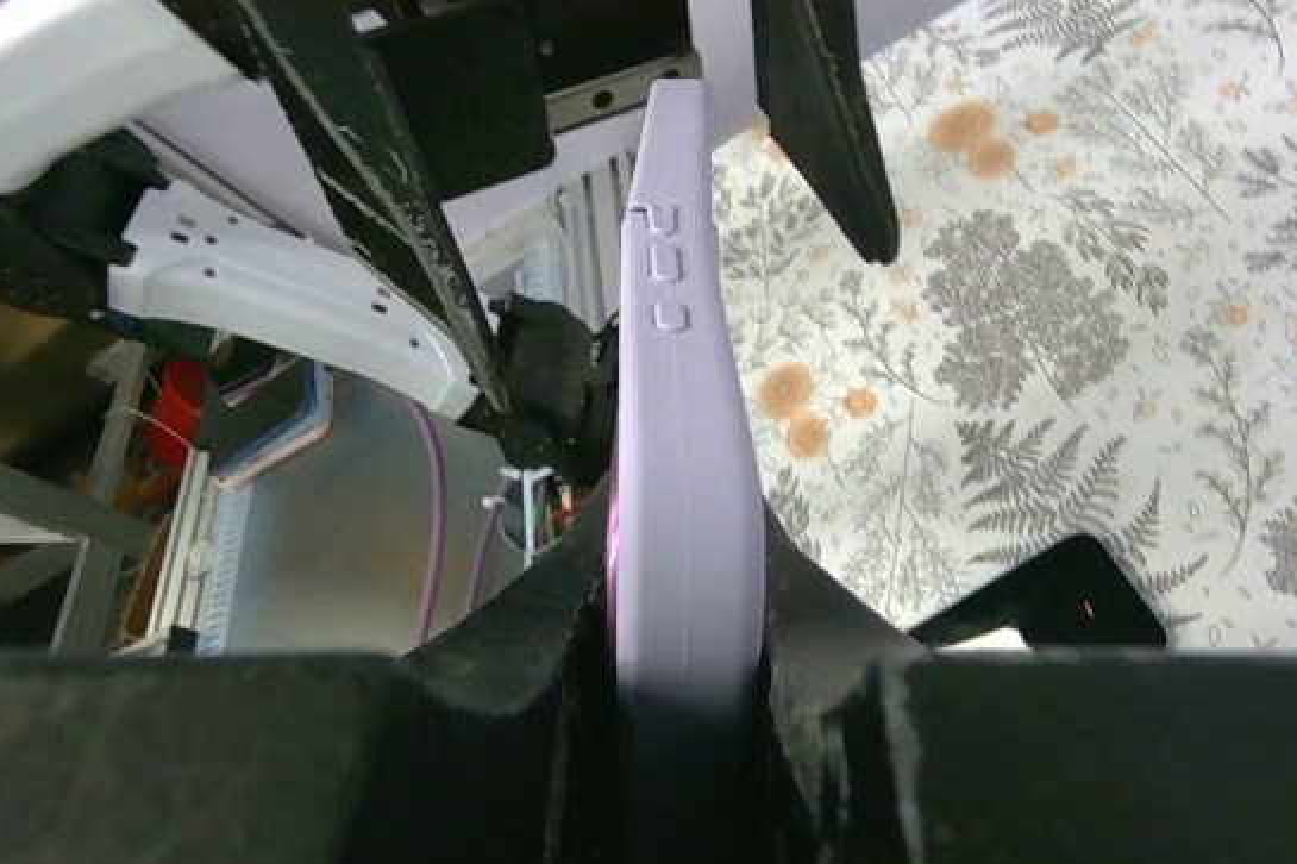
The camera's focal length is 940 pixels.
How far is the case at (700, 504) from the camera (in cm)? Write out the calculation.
Real size: about 1.3 cm
Opposite edges: (612, 504), (762, 504)
Apparent size = 762 - 612 = 150 px
Depth = focal length * real size / apparent size = 940 * 1.3 / 150 = 8.1 cm
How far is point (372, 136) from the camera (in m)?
0.189
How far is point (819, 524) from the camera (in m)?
0.546
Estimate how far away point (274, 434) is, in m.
0.877
